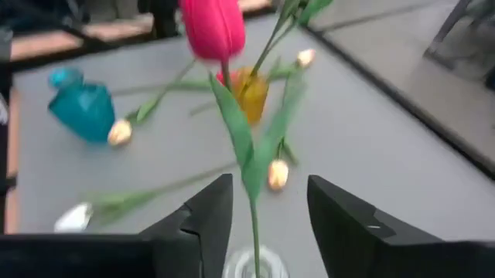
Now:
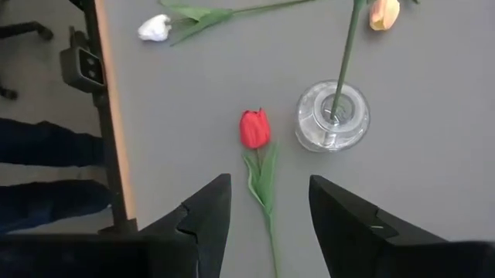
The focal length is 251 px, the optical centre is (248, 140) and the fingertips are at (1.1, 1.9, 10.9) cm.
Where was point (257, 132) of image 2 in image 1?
out of view
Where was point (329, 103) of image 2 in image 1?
[251, 268]
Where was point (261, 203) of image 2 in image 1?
out of view
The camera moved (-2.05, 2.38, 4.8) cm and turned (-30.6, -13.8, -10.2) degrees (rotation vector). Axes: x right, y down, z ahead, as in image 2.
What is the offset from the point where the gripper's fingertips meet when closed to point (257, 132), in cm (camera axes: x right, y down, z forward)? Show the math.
Same point in image 1: out of view, so can't triangulate
Depth by eye ≈ 29.3 cm
Right of the camera = (x − centre x) × depth ÷ focal length = (257 − 248) × 29.3 ÷ 251 = 1.1 cm
Down from the camera = (y − centre y) × depth ÷ focal length = (132 − 140) × 29.3 ÷ 251 = -0.9 cm
From the fingertips = (right, down, depth) − fingertips = (1.1, -0.9, 29.3) − (1.1, 1.9, 10.9) = (0.0, -2.8, 18.4) cm
Would closing now pinch that exact spot? no
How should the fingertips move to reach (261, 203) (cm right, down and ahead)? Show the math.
Same point in image 1: out of view, so can't triangulate
Depth by eye ≈ 29.8 cm
Right of the camera = (x − centre x) × depth ÷ focal length = (261 − 248) × 29.8 ÷ 251 = 1.5 cm
Down from the camera = (y − centre y) × depth ÷ focal length = (203 − 140) × 29.8 ÷ 251 = 7.5 cm
From the fingertips = (right, down, depth) − fingertips = (1.5, 7.5, 29.8) − (1.1, 1.9, 10.9) = (0.4, 5.6, 18.9) cm
Would closing now pinch that exact spot? no
